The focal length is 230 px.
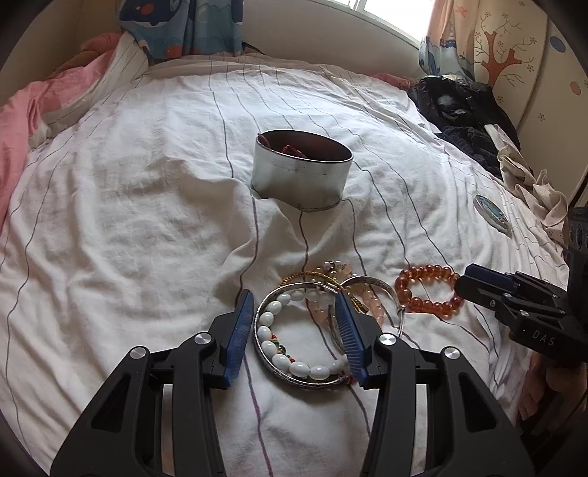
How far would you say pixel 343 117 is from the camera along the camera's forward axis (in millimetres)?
438

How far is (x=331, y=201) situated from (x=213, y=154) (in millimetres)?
147

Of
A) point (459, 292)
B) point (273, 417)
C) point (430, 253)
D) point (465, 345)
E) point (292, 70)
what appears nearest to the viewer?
point (273, 417)

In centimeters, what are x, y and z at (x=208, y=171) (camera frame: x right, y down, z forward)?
(-8.1, -6.6, 20.3)

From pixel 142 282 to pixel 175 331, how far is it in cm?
4.1

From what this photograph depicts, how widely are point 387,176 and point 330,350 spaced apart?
22.5 centimetres

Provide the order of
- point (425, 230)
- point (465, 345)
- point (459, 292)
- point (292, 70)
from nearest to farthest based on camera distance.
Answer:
point (465, 345), point (459, 292), point (425, 230), point (292, 70)

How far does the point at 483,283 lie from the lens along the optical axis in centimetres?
12.4

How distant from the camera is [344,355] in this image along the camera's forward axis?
0.11m

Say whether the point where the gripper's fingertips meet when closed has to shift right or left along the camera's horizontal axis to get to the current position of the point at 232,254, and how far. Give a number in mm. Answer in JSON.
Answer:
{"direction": "left", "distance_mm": 35}

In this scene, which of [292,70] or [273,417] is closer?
[273,417]

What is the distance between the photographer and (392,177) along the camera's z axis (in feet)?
0.86

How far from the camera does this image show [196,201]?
167 mm

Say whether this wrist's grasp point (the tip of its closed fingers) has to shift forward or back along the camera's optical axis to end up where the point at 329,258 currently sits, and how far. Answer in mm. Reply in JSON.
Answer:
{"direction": "forward", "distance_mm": 42}

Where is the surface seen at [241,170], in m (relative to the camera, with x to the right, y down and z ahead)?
(-0.054, -0.073, 0.229)

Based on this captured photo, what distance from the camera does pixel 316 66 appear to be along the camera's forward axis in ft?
2.36

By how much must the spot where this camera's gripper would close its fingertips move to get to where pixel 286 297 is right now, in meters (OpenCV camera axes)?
(-0.003, 0.002, 0.009)

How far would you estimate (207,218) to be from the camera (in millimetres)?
161

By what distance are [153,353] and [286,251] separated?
113 mm

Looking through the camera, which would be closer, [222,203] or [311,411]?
[311,411]

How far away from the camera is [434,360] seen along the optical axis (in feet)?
0.22

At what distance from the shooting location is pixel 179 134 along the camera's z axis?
0.767 feet

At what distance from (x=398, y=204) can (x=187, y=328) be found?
23.6 cm

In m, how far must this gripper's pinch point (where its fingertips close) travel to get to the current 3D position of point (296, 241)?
0.05

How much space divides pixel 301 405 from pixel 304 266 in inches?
3.71

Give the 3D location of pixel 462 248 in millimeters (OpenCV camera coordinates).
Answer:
(201, 11, 213)

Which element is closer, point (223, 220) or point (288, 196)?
point (223, 220)
